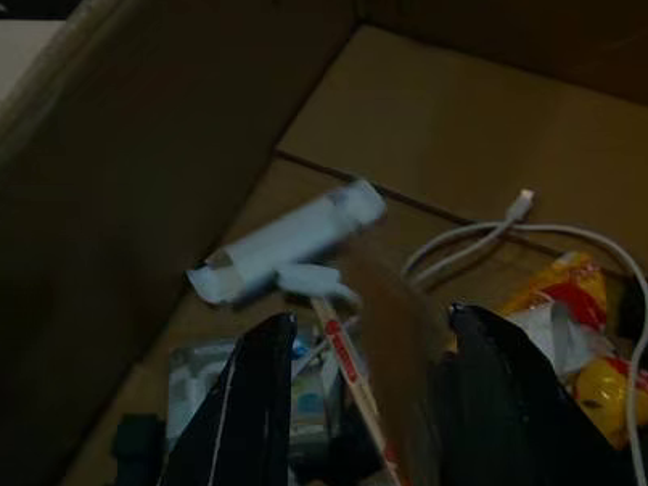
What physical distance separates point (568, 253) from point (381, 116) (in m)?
0.158

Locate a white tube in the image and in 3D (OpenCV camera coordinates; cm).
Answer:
(290,237), at (-1.9, -0.3, 37.9)

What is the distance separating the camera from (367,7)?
467mm

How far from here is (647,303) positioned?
316 millimetres

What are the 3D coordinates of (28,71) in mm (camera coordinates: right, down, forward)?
(-113, -65, 249)

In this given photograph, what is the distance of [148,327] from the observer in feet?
1.224

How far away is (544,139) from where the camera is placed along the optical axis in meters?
0.412

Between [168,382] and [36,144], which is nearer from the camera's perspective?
[36,144]

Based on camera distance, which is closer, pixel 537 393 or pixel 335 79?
pixel 537 393

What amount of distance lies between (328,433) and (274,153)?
0.194 meters

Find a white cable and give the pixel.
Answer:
[518, 210]

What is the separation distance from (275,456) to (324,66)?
0.410m

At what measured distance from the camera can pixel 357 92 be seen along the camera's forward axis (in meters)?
0.449

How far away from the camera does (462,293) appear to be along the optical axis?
36.6 cm

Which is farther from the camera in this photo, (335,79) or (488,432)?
(335,79)

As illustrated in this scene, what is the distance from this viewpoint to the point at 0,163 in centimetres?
24.0

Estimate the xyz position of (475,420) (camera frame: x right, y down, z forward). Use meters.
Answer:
(0.020, 0.023, 0.087)

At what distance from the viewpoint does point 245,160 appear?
408mm

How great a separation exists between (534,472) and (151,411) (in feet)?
1.024

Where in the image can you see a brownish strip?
(394, 359)

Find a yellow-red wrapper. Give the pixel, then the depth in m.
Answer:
[584, 288], 0.313 m
